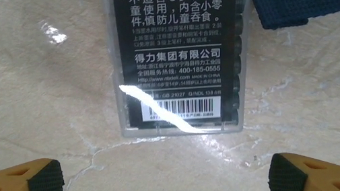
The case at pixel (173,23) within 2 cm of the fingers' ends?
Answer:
No
